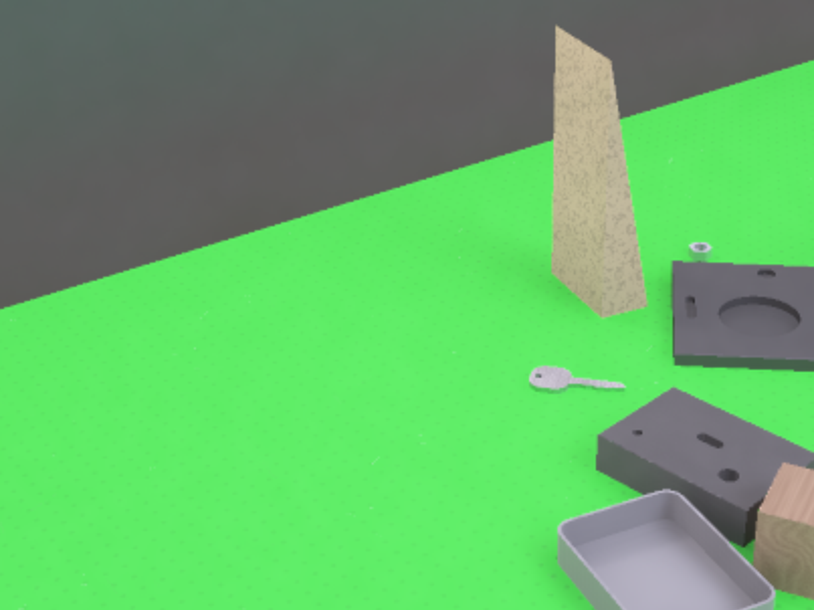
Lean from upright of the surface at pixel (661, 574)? 90°.
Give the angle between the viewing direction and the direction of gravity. 60°.
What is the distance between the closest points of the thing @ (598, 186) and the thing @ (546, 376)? 65 mm.
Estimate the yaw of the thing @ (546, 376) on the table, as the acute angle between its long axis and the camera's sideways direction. 16°.
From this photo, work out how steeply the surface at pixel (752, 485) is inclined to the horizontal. 0°.
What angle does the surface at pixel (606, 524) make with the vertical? 1°.
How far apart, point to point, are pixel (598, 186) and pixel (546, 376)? 113 mm.
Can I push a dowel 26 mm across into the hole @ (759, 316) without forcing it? Yep.
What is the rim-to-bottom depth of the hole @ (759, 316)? 5 mm.
